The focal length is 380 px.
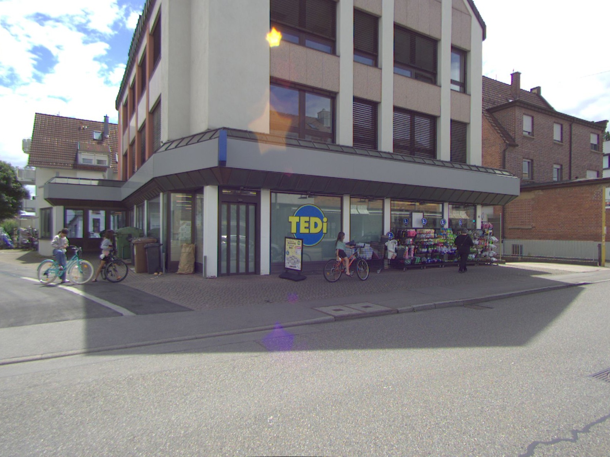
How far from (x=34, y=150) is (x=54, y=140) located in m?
2.34

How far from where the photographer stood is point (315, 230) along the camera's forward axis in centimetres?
1249

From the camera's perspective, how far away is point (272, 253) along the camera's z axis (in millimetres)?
11621

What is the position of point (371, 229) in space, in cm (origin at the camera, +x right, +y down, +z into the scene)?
(241, 4, 1377)

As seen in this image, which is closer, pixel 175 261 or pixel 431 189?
pixel 175 261

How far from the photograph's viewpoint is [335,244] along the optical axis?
10.9 m

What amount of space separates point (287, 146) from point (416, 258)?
668 cm

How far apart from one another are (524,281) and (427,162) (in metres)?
4.94

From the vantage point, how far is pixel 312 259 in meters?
12.4

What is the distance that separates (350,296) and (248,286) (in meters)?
2.56

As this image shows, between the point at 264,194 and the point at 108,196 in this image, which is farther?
the point at 108,196

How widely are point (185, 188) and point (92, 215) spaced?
430 inches

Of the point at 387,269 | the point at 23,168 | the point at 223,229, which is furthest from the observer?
the point at 23,168

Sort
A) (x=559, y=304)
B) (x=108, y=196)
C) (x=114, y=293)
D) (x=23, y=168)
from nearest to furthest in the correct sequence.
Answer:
(x=114, y=293)
(x=559, y=304)
(x=108, y=196)
(x=23, y=168)

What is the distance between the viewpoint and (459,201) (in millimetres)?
16561

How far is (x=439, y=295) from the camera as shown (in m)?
9.22

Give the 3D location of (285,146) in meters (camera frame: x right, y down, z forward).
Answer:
(-0.56, -2.24, 10.63)

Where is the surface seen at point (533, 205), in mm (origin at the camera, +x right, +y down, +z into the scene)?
(14072, -1384, 23730)

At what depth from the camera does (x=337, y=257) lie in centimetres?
1077

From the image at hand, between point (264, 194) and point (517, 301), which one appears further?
point (264, 194)

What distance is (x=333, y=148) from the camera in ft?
38.5

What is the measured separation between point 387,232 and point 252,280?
6077mm

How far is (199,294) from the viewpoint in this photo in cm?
827
